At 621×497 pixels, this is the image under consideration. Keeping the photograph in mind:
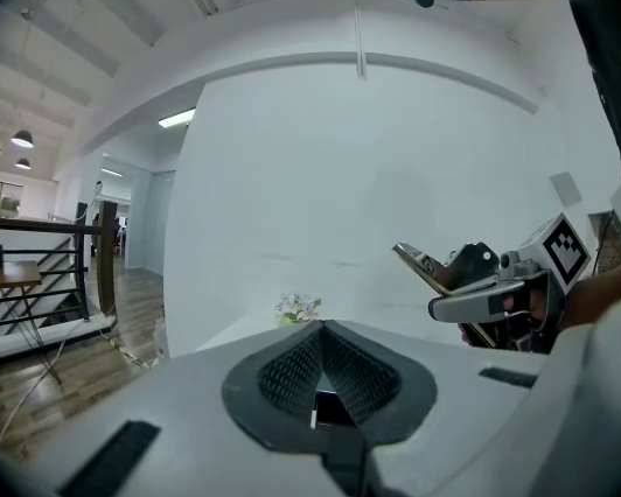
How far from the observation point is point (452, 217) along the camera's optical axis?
621 millimetres

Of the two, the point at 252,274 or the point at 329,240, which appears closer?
the point at 329,240

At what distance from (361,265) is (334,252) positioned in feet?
0.40

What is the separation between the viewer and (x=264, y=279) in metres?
0.77

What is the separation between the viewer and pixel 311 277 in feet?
2.40

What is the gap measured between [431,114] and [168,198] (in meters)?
4.72

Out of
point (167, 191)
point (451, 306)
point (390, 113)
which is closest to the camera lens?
point (451, 306)

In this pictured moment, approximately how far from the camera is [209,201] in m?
0.82

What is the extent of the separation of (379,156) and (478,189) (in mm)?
497

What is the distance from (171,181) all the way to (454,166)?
4.90 metres

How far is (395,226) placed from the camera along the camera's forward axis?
0.67m

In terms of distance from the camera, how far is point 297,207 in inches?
28.99

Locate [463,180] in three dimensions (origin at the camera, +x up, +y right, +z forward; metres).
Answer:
(0.301, 0.696, 0.603)

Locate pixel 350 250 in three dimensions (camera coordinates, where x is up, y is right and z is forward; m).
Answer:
(-0.008, 0.163, 0.701)

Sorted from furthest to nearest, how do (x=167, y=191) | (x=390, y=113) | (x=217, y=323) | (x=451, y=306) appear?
(x=167, y=191), (x=217, y=323), (x=390, y=113), (x=451, y=306)

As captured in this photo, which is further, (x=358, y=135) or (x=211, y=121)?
(x=211, y=121)

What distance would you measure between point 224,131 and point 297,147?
45.9 cm

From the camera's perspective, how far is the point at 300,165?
0.73 metres

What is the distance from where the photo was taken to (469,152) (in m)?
0.59

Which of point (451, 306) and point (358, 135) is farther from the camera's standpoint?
point (358, 135)

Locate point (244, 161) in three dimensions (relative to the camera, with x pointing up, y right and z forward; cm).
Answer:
(42.3, -32.8, 78.0)

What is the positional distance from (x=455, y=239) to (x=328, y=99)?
0.89 m

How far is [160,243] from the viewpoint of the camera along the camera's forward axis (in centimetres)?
338.7
